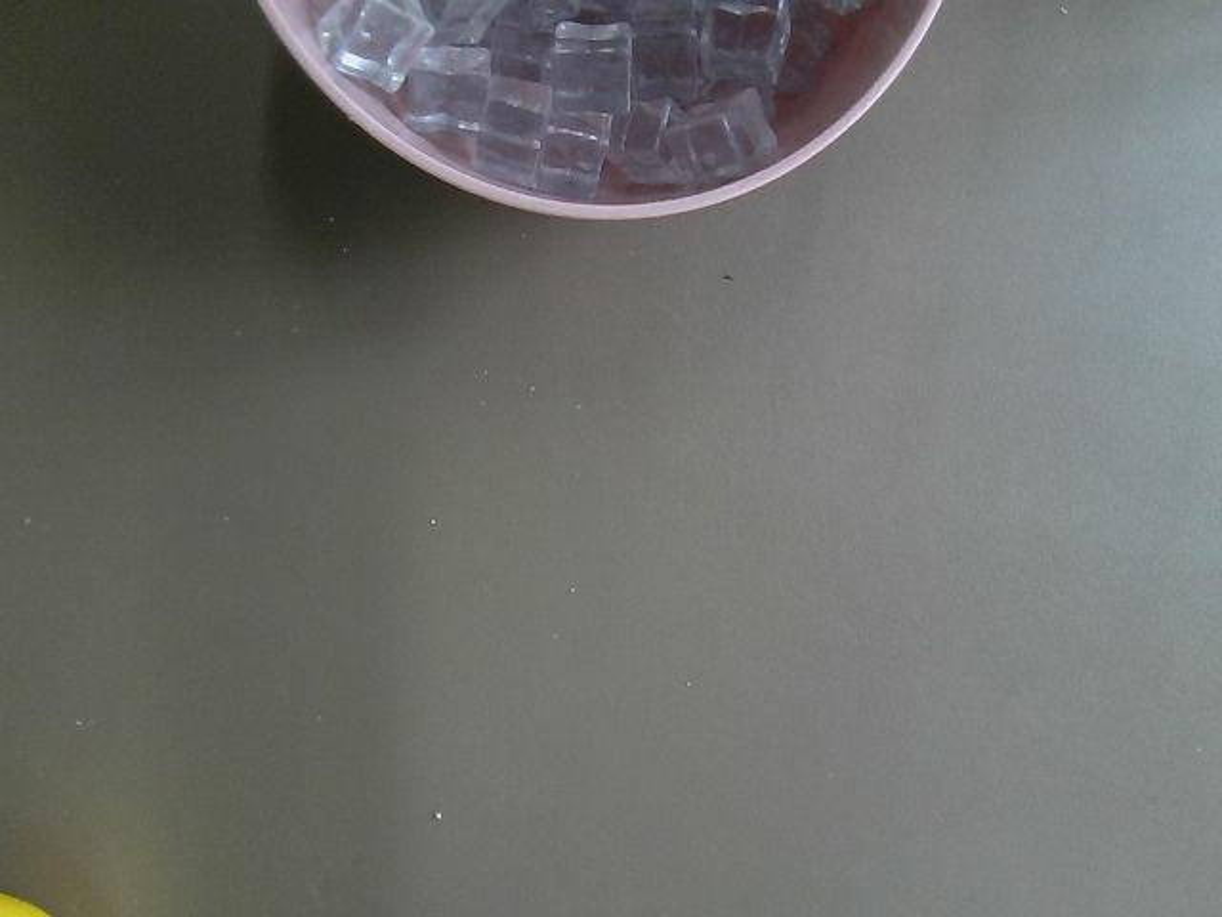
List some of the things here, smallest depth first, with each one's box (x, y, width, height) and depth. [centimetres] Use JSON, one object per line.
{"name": "pink bowl", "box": [260, 0, 681, 220], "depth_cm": 25.7}
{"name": "clear plastic cube", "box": [315, 0, 118, 92], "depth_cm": 25.7}
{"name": "clear plastic cube", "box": [666, 88, 111, 95], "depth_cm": 27.0}
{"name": "clear plastic cube", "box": [405, 46, 86, 86], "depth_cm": 27.0}
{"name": "clear plastic cube", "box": [701, 0, 89, 86], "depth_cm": 27.2}
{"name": "clear plastic cube", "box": [630, 0, 73, 103], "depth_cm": 27.3}
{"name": "clear plastic cube", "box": [548, 21, 84, 94], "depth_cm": 27.3}
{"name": "clear plastic cube", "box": [475, 76, 77, 111], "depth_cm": 27.6}
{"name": "clear plastic cube", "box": [538, 113, 73, 86], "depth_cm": 27.9}

